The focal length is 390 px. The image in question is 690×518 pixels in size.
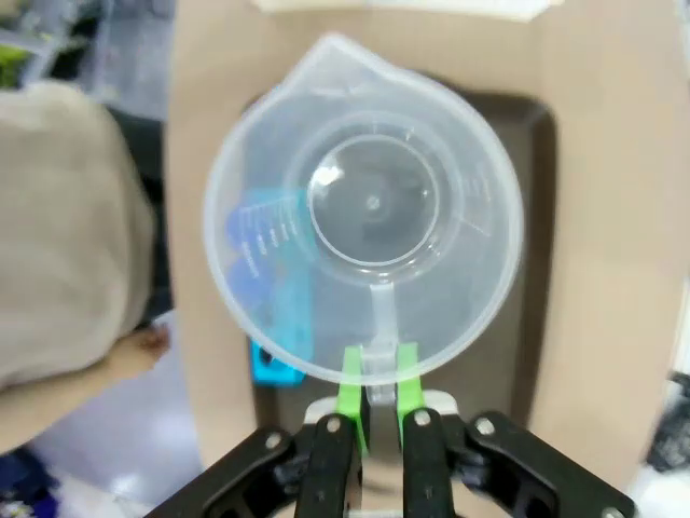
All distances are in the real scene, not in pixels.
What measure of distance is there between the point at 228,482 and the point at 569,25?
17.74 inches

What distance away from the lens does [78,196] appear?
341 mm

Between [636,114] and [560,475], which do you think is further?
[636,114]

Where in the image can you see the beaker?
[367, 204]

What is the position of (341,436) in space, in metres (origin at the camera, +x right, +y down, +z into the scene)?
(-0.002, 0.047, 0.101)

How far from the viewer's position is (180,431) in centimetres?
152.2

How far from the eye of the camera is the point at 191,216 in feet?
1.243

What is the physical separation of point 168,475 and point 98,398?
508 mm

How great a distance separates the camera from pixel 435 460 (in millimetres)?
87

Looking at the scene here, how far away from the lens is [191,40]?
345 millimetres

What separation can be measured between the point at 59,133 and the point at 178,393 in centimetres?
141.0

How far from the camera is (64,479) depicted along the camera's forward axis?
176.9 centimetres

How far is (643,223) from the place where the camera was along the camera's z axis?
0.333 meters

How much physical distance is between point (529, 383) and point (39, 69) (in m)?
1.738

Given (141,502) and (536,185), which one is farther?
(141,502)

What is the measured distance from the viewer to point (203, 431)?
429 millimetres

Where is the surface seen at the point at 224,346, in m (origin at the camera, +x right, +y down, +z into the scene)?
(-0.134, 0.088, 0.402)
